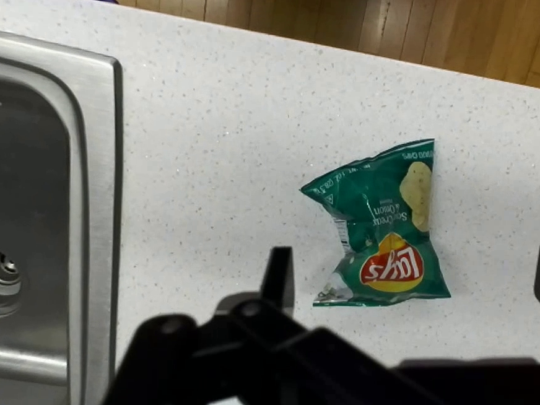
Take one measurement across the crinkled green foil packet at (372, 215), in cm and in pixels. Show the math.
Actual span ≈ 13.3 cm
Edge pixels: (366, 158), (383, 306)
Span in pixels = √((383 − 366)² + (306 − 158)²) = 149 px
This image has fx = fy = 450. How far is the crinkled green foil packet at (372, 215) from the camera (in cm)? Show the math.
Depth = focal length × actual span / span in pixels = 450 × 13.3 / 149 = 40.2 cm
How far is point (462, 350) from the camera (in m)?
0.49
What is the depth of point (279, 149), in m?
0.41
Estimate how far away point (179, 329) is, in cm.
10.5
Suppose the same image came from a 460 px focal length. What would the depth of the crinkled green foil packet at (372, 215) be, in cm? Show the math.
Depth = focal length × actual span / span in pixels = 460 × 13.3 / 149 = 41.1 cm
